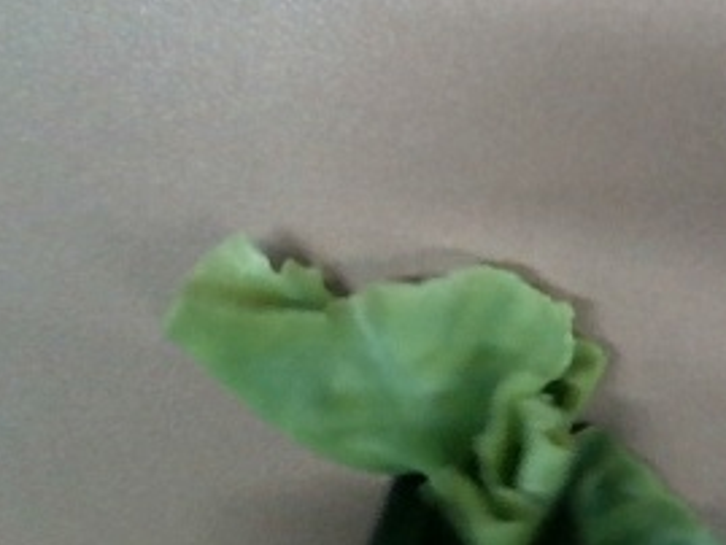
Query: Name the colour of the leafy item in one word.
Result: Green
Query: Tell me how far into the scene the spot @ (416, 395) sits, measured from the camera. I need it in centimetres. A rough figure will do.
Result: 15
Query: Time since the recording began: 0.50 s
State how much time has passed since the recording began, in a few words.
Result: 0.50 s
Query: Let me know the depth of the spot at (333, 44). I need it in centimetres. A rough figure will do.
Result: 15
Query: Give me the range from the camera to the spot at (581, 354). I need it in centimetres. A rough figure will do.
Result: 15
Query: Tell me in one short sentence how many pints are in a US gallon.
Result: There are eight pints in a US gallon.
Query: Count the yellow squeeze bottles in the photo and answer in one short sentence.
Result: There are no yellow squeeze bottles in the photo.
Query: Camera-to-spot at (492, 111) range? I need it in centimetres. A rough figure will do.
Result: 15
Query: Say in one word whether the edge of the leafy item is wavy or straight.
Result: Wavy
